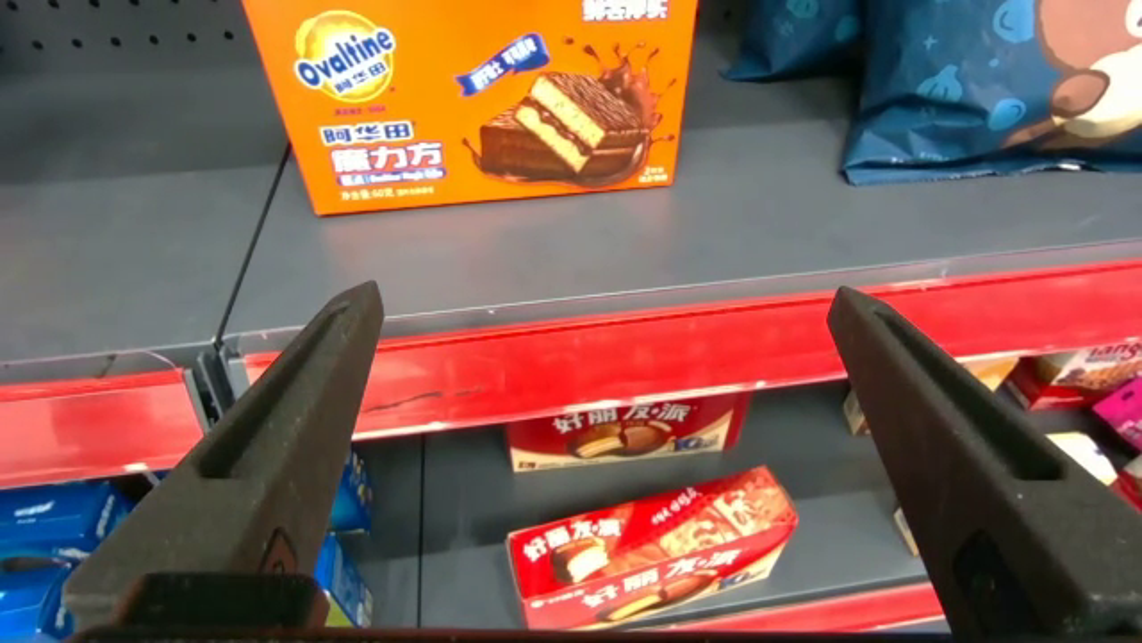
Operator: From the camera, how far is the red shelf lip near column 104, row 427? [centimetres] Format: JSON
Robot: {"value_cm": 22.0}
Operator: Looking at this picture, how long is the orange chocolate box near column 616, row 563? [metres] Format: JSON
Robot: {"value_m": 0.245}
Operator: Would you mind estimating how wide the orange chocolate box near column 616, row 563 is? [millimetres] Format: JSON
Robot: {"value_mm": 103}
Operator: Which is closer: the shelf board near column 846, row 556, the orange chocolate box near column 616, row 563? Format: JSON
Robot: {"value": "orange chocolate box"}
